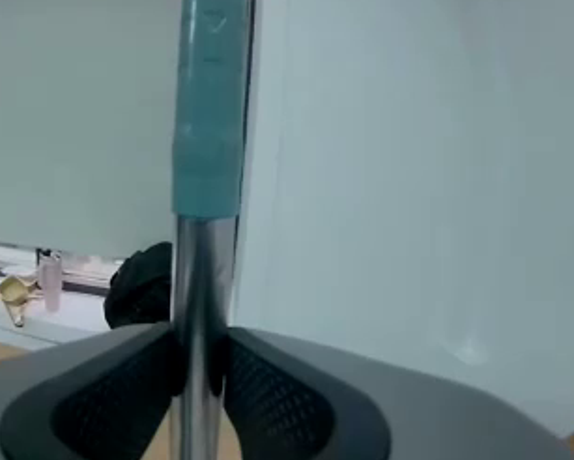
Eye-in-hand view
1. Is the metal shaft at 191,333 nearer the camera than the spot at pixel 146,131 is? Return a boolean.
true
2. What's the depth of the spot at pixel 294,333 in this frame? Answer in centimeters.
111.3 centimeters
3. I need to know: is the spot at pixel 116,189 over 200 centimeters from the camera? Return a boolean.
false
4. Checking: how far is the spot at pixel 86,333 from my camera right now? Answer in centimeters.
90.8 centimeters
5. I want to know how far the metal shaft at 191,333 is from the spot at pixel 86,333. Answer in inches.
45.7 inches
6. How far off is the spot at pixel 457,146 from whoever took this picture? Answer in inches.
45.2 inches
